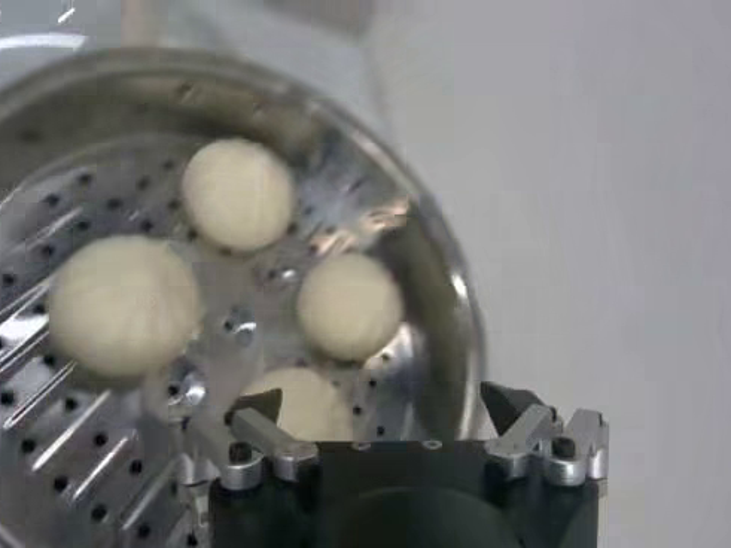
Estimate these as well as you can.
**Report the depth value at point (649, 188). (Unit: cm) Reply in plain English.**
From the lens, point (649, 188) is about 42.4 centimeters away.

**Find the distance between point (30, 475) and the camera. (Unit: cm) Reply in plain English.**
Measured from the camera, point (30, 475) is 22.3 centimeters away.

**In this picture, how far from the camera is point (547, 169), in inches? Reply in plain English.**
Point (547, 169) has a depth from the camera of 19.9 inches.

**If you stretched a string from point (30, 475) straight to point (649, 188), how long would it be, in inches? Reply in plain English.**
The vector from point (30, 475) to point (649, 188) has a length of 18.9 inches.

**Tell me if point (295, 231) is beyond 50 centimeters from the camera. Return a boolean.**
false

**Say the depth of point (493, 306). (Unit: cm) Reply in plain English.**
Point (493, 306) has a depth from the camera of 54.6 centimeters.

